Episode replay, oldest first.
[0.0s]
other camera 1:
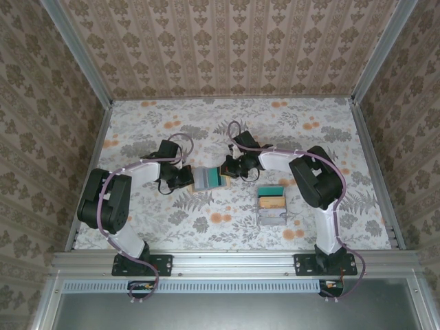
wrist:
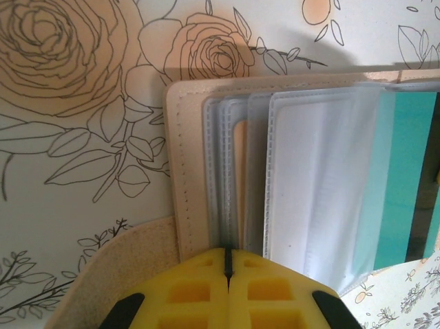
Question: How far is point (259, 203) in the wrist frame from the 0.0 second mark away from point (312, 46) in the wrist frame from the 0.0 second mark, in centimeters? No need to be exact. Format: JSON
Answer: {"value_cm": 6}

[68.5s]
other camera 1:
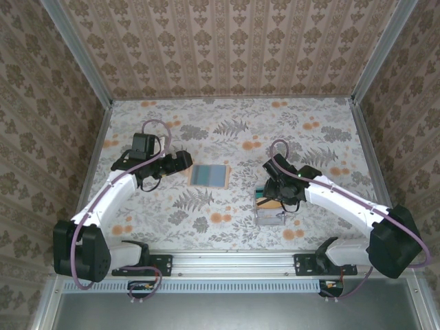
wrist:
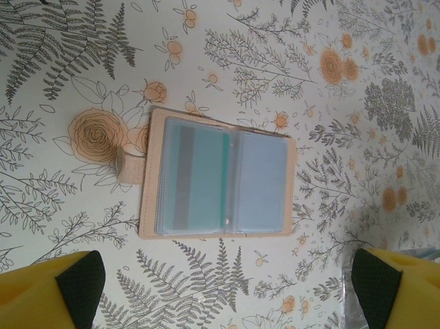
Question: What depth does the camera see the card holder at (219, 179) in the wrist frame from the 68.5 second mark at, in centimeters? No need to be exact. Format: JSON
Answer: {"value_cm": 24}

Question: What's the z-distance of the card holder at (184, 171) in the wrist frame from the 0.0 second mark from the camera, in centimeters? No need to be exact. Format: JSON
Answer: {"value_cm": 8}

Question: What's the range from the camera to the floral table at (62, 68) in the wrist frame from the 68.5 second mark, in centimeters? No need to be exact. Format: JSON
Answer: {"value_cm": 19}

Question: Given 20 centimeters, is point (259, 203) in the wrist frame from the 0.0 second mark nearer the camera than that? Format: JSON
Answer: {"value": true}

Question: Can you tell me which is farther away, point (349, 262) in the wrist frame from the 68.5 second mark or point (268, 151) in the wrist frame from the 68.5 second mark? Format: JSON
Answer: {"value": "point (349, 262) in the wrist frame from the 68.5 second mark"}

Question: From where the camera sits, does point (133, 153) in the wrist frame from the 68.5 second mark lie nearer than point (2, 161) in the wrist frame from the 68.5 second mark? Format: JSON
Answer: {"value": false}

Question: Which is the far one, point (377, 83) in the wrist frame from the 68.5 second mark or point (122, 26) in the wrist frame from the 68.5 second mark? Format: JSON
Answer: {"value": "point (377, 83) in the wrist frame from the 68.5 second mark"}

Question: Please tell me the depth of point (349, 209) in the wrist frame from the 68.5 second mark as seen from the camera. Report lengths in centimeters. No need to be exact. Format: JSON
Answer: {"value_cm": 35}

